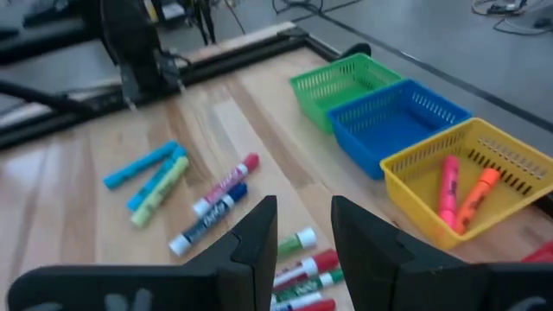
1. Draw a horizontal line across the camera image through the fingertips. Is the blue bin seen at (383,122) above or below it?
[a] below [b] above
b
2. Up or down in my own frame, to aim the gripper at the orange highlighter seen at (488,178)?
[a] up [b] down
b
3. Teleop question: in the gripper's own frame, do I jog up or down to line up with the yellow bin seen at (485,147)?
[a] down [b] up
a
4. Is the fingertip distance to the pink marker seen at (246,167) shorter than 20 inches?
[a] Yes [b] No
a
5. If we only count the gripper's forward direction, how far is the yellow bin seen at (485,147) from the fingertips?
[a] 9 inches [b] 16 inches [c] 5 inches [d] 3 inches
a
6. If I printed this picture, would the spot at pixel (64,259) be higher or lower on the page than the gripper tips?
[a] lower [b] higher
a
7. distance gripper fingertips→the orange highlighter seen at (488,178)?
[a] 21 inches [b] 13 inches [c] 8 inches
b
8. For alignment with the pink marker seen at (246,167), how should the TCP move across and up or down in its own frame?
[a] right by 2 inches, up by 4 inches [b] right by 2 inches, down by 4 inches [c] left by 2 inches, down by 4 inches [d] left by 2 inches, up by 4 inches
c
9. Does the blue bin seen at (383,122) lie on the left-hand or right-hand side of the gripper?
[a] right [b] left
a
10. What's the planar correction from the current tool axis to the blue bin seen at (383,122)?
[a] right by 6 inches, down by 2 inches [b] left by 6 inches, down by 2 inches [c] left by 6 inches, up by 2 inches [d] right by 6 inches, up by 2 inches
a
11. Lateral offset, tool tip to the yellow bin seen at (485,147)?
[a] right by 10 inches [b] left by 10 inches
a
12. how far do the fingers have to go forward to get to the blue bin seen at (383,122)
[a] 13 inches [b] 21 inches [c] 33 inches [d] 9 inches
a
